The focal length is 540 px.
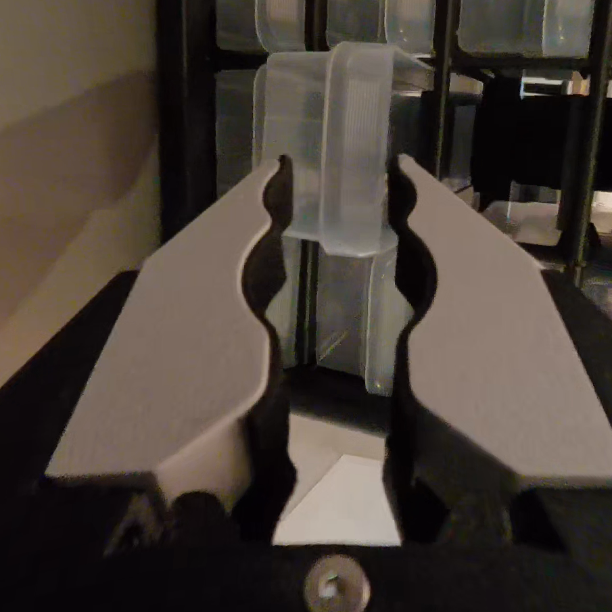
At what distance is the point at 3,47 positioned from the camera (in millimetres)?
151

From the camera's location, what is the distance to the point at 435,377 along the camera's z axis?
77mm

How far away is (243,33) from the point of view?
7.48 inches

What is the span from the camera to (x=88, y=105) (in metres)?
0.18

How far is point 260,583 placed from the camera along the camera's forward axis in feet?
0.18

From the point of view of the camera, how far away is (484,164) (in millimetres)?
199

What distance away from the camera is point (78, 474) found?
0.07 m

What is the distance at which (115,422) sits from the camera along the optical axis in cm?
7.3

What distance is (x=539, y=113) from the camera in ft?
0.60
